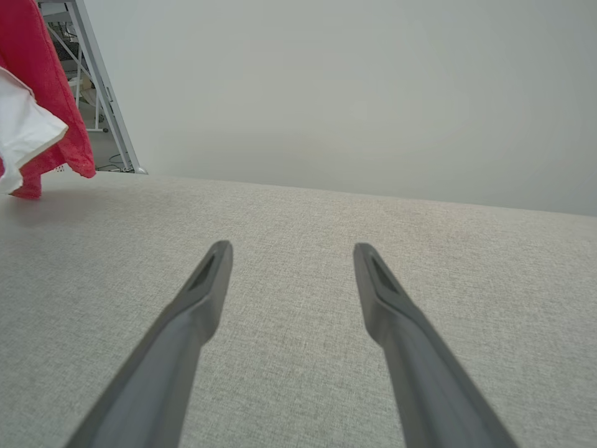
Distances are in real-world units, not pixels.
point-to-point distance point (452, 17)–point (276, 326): 0.481 m.
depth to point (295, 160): 0.639 m.
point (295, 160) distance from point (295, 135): 0.052 m.
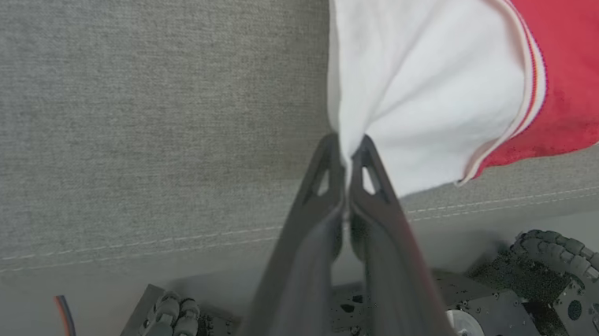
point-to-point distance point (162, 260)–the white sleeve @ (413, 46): 0.142 m.
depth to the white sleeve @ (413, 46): 0.137 m.
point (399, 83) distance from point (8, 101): 0.148 m.
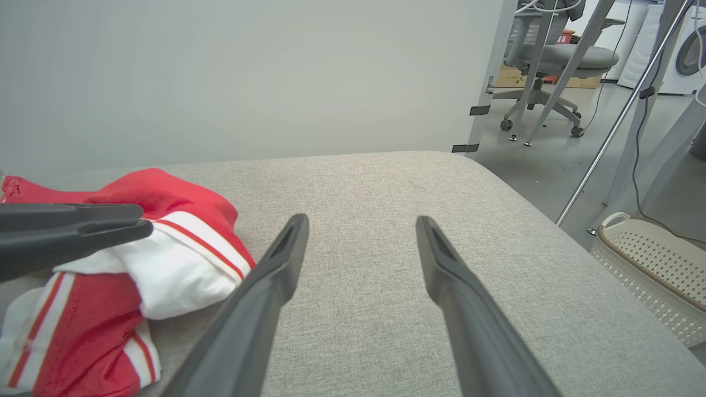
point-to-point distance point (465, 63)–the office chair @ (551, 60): 1.218 m.
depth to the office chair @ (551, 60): 1.370 m.
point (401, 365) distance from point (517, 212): 0.250 m.
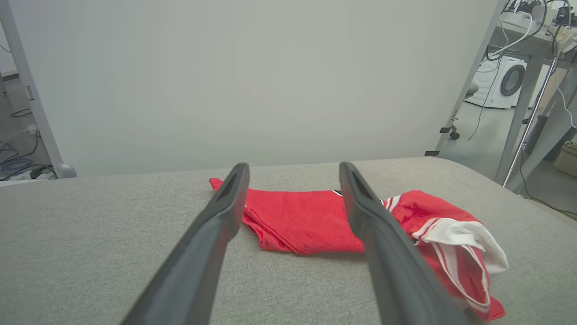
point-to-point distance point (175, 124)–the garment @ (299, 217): 0.463 m.
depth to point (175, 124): 0.596 m.
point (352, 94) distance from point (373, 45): 0.138 m.
